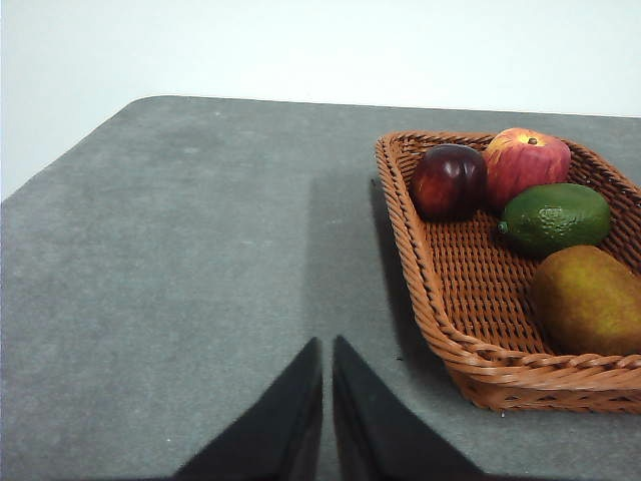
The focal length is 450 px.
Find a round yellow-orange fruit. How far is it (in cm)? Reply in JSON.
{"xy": [590, 299], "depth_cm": 24.8}
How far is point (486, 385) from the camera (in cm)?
22.2
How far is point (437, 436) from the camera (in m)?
0.076
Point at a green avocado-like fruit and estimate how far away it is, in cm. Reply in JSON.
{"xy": [556, 214], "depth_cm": 32.5}
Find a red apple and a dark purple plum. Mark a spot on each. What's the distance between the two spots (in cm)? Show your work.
Red apple: pixel (528, 163), depth ≈ 36.4 cm
Dark purple plum: pixel (448, 180), depth ≈ 36.4 cm
Gap in the image plane ≈ 6.5 cm
Depth gap = 36.4 - 36.4 = 0.0 cm
Straight-line distance = sqrt(gap in the image plane^2 + depth gap^2) = sqrt(6.5^2 + 0.0^2) = 6.5 cm
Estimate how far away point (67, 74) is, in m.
0.673
